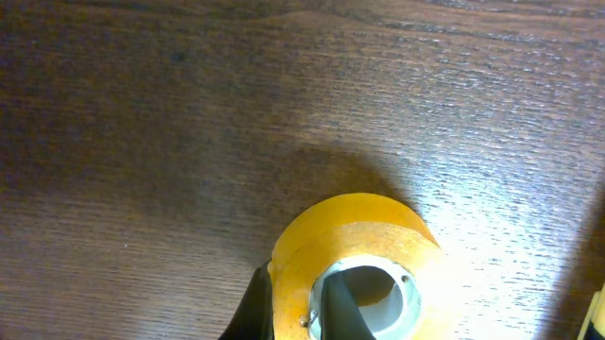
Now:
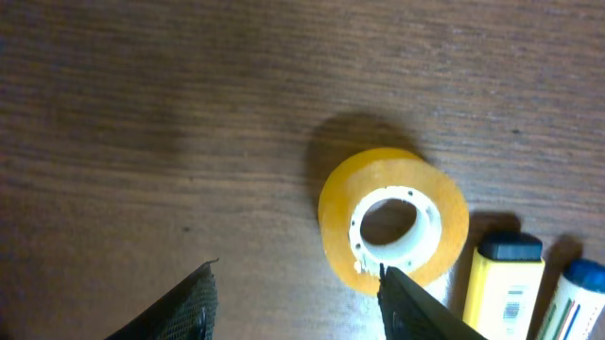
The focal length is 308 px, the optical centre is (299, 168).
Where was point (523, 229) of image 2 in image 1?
out of view
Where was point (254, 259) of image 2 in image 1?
[290, 109]
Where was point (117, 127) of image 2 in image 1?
out of view
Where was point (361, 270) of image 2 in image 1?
moved
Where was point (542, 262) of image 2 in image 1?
out of view
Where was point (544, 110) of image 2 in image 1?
out of view
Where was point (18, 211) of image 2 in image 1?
out of view
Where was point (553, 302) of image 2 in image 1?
out of view
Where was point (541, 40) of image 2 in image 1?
out of view
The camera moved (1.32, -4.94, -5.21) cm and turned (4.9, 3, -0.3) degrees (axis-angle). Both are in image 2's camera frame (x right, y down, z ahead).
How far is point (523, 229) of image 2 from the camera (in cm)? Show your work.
Match in image 1: out of view, so can't triangulate
Depth ≈ 13.3 cm
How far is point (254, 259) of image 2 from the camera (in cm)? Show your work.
Match in image 1: (290, 109)
Lens distortion: small
Without the rotation = (290, 109) rotated by (-4.9, -3, 0.3) degrees = (274, 136)
Shift in y = 136 − 259 = -123 px
Pixels from centre = 136 − 168 = -32 px
Depth = (focal length × move down − pixels from centre × move ahead) / shift = (308 × (-4.94) − (-32) × (-5.21)) / (-123) = (-1521.52 − 166.72) / (-123) = -1688.24 / (-123) = 13.7 cm
